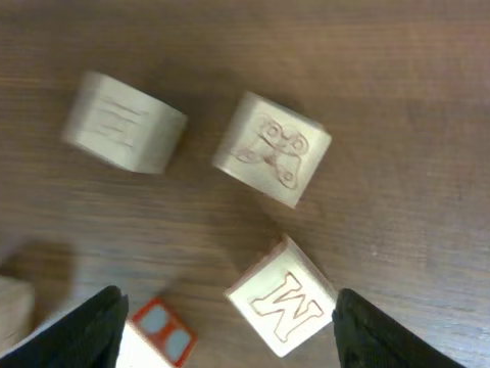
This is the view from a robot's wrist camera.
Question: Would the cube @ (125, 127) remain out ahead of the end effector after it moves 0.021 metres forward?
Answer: Yes

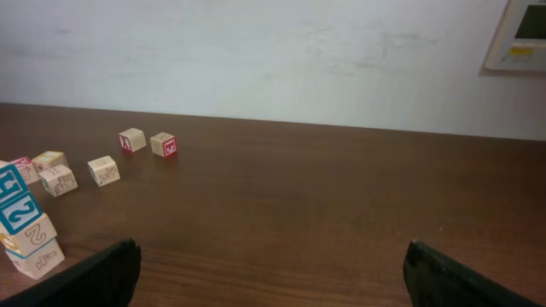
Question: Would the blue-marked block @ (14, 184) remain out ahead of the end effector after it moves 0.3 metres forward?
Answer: No

